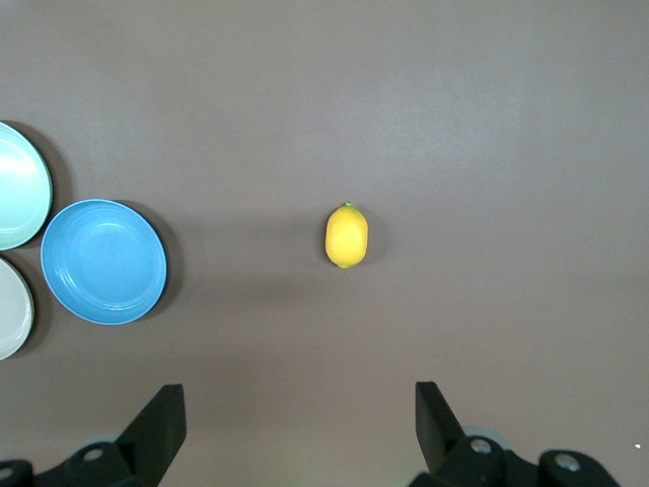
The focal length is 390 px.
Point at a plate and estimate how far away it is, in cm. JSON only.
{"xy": [102, 253], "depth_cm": 60.7}
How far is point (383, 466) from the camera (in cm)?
65.9
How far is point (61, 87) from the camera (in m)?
0.574
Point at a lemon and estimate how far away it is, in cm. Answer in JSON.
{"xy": [346, 240], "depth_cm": 52.8}
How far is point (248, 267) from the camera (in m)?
0.609
